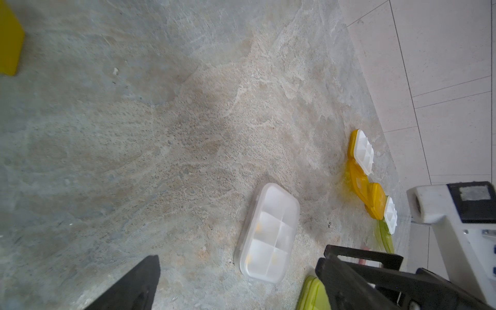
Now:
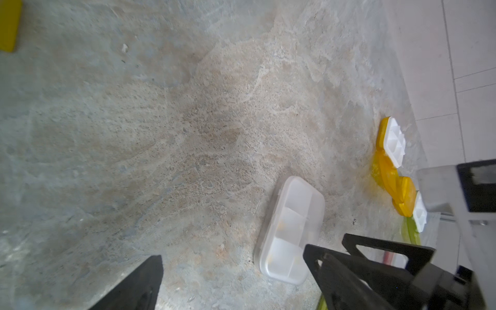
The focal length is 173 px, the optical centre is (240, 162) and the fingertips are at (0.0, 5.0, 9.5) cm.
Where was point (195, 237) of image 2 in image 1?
[178, 240]
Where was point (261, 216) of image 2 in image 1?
[241, 220]
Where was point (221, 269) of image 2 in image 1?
[203, 270]
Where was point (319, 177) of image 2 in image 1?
[295, 183]
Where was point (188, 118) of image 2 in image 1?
[173, 131]
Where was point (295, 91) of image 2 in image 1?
[271, 107]
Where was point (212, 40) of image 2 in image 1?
[195, 64]
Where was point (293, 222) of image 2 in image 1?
[270, 225]
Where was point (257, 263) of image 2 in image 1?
[238, 264]
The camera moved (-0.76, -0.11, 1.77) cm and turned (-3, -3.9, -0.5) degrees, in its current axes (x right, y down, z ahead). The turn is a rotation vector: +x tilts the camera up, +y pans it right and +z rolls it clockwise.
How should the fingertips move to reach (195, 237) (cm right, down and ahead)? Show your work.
Match in image 1: (178, 240)
Lens distortion: small
Corrected for the turn = (178, 240) rotated by (3, 3.9, 0.5) degrees = (192, 227)
Disparity in y = 227 - 237 = -10 px
Pixels from centre = 227 - 162 = 65 px
Depth = (focal length * move down - pixels from centre * move ahead) / disparity = (173 * (-0.11) - 65 * 1.77) / (-10) = (-19.03 - 115.05) / (-10) = -134.08 / (-10) = 13.4 cm
Right of the camera: about -3.5 cm
Down from the camera: about 5.4 cm
From the fingertips = (right, down, depth) - fingertips = (-3.5, 5.4, 13.4) - (0.0, 5.0, 9.5) = (-3.5, 0.4, 3.9) cm
Would closing now pinch that exact spot? no
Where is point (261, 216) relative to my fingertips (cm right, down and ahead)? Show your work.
Match in image 1: (241, 220)
Lens distortion: small
Corrected for the turn = (241, 220) rotated by (3, 3.9, 0.5) degrees = (252, 210)
Disparity in x = 252 - 261 = -9 px, too small to triangulate
Depth: about 16.8 cm
Right of the camera: about 2.0 cm
Down from the camera: about 4.9 cm
From the fingertips = (right, down, depth) - fingertips = (2.0, 4.9, 16.8) - (0.0, 5.0, 9.5) = (2.0, -0.1, 7.3) cm
Would closing now pinch that exact spot? no
